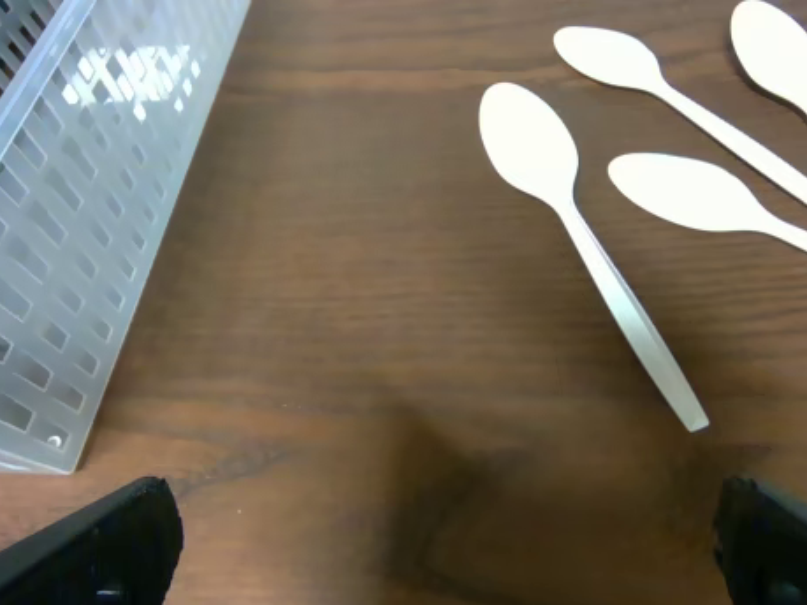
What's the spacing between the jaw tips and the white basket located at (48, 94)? Straight-line range from the fingertips to the white basket located at (48, 94): 179 mm.
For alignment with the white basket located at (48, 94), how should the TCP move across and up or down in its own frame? To center the white basket located at (48, 94) on the tool axis, the gripper moves 122 mm left and 60 mm up.
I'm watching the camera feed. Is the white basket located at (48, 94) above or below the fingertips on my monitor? The white basket located at (48, 94) appears above the fingertips in the frame.
